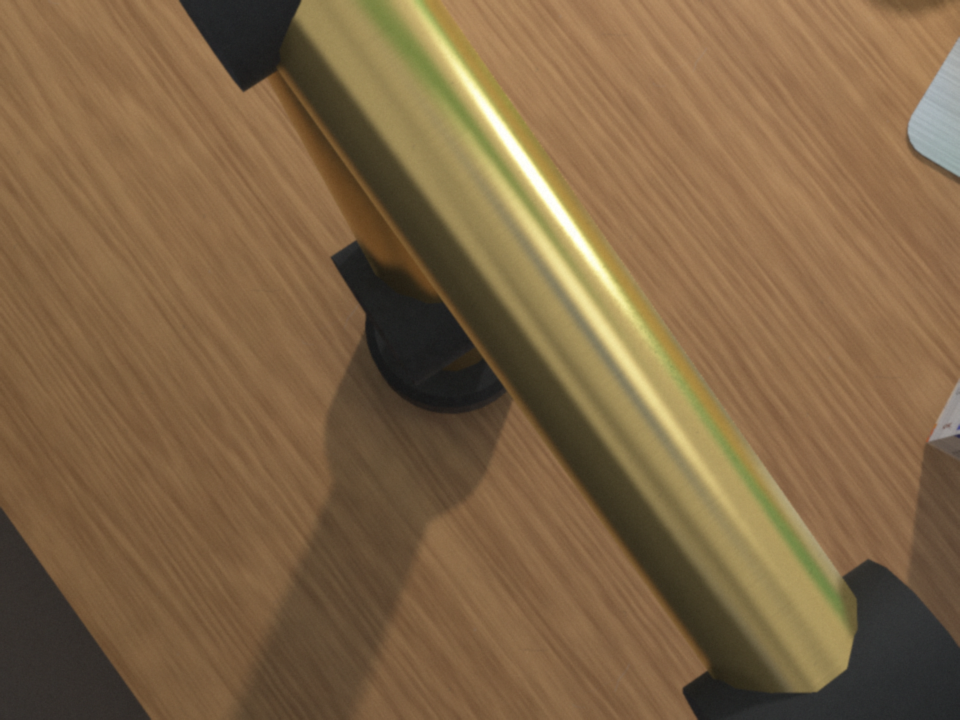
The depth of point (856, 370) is 0.65 metres.
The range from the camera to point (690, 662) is 0.63 metres.
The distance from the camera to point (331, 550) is 0.64 metres.
